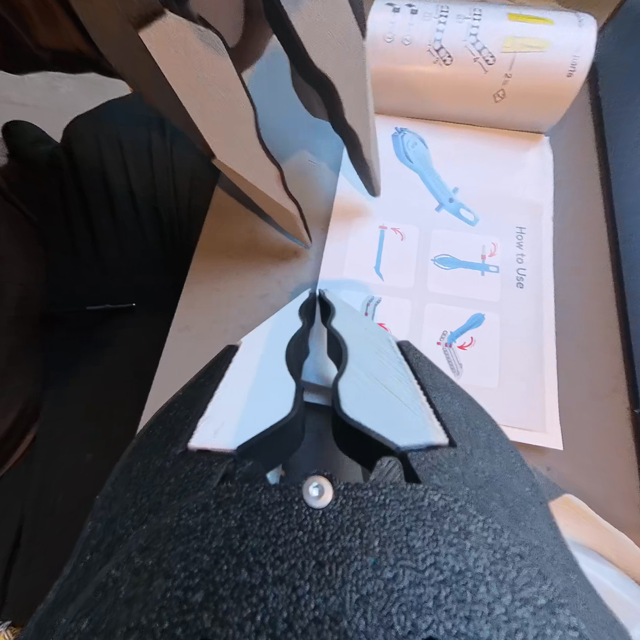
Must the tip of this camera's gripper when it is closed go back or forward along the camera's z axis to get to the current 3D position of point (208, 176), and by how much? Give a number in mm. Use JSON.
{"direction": "forward", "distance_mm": 116}

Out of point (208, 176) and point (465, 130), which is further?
point (208, 176)

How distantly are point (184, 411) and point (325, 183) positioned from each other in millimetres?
162

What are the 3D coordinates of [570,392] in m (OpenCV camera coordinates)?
(0.133, 0.038, 0.142)

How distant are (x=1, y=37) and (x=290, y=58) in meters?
0.203

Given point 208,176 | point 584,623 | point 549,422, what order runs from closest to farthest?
point 584,623 → point 549,422 → point 208,176

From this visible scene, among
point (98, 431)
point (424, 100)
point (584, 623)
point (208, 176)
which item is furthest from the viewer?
point (208, 176)

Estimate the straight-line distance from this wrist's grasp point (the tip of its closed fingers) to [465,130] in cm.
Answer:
15.3

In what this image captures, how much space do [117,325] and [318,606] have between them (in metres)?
0.272

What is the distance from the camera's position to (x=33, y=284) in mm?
221

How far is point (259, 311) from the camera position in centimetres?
15.7

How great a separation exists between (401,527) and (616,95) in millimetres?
278

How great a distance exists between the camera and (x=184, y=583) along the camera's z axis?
41 millimetres

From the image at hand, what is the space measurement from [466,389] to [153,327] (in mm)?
258

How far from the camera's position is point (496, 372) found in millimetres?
144

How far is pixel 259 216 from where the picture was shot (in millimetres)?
173

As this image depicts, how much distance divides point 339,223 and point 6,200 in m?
0.315

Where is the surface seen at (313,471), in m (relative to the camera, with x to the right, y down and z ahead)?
(-0.003, 0.076, 0.135)

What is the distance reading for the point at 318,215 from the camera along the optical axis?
17.2cm

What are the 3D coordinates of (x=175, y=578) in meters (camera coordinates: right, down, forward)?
(-0.022, 0.039, 0.041)

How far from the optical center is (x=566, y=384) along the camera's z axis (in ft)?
0.469

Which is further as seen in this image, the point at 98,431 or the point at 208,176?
the point at 208,176

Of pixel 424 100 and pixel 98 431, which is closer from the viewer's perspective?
pixel 424 100

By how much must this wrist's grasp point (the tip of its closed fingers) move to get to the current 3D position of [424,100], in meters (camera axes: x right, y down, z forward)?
(0.064, -0.120, 0.012)

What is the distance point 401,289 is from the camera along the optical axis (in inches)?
6.17

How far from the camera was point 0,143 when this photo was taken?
0.929ft

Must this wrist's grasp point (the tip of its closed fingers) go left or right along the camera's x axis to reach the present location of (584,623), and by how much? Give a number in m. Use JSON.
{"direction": "right", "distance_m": 0.040}
